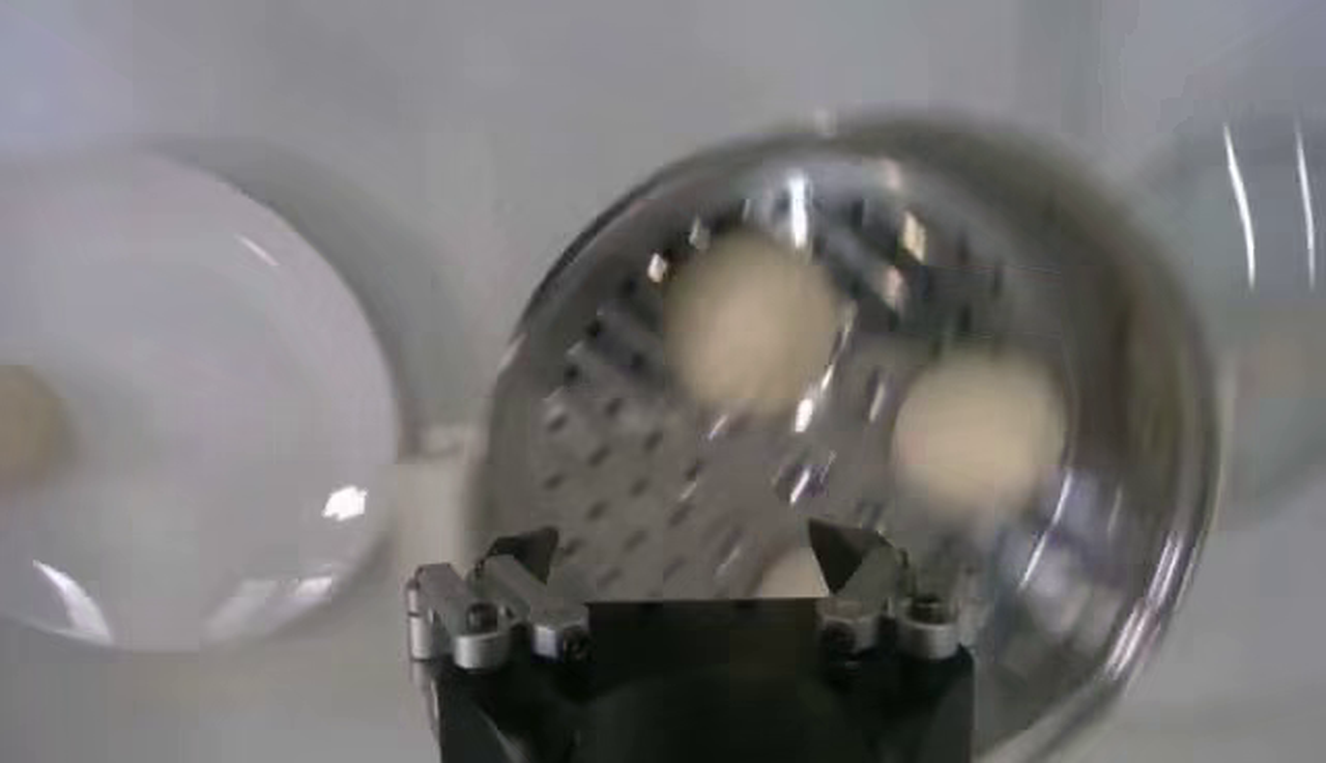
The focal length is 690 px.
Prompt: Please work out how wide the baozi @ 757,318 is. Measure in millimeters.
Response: It's about 75 mm across.

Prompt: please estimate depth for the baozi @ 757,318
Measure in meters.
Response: The baozi @ 757,318 sits about 0.273 m away.

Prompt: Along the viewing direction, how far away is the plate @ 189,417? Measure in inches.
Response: Somewhere near 16.9 in.

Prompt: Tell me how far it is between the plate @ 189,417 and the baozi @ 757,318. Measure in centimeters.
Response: Approximately 37.7 cm.

